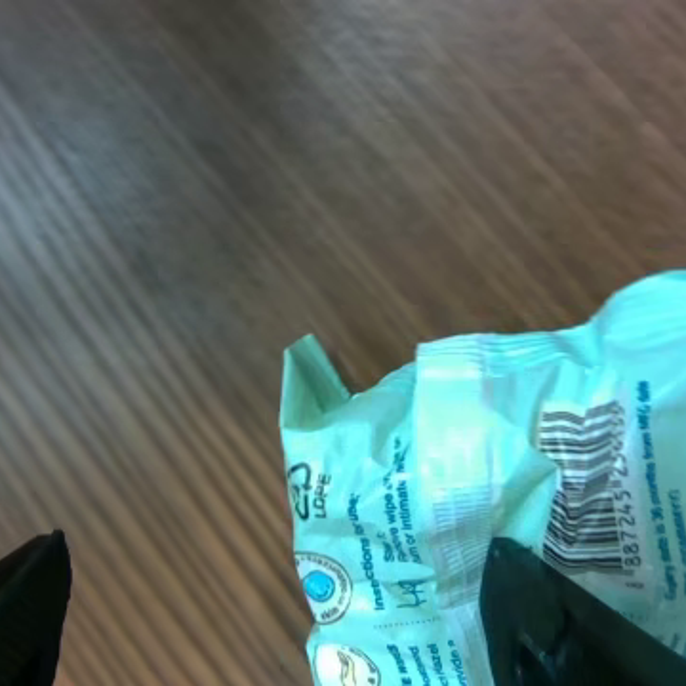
Is the packet at (574,439) positioned to the left or right of the gripper in this frame?
Right.
I'm the arm. In my wrist camera, how far is the packet at (574,439) above or below where I'm pointing in centimeters? Round it.
2 centimeters up.
What's the distance from my viewpoint to the packet at (574,439) in centimeters? Round it.
Around 9 centimeters.
